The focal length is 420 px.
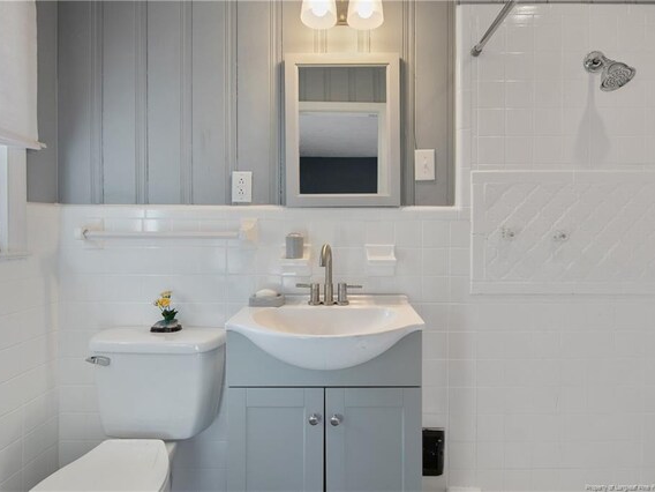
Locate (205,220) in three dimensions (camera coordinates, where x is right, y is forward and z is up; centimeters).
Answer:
(-47, 166, 10)

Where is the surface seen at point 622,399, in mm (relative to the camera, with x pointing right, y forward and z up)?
(1133, 1584, -587)

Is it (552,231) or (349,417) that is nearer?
(349,417)

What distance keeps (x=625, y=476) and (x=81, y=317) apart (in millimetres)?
2198

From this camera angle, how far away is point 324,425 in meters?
1.26

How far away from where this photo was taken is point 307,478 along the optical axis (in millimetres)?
1263

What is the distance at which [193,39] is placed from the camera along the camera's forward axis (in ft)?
5.45

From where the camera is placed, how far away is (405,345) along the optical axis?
4.14 feet

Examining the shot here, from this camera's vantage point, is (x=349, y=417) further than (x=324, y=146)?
No

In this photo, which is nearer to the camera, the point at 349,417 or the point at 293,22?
the point at 349,417

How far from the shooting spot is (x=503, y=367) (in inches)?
63.0

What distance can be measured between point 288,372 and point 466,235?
85cm

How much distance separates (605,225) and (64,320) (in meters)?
2.12

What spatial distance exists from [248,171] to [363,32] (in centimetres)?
70

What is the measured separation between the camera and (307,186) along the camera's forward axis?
163 cm

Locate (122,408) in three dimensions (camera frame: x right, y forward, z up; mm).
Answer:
(-706, 1477, -560)

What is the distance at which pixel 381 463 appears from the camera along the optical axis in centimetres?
125

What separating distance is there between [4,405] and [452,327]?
1.57m

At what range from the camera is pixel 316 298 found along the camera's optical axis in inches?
60.5

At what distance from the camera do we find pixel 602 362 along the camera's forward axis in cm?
158

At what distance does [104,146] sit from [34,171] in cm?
25
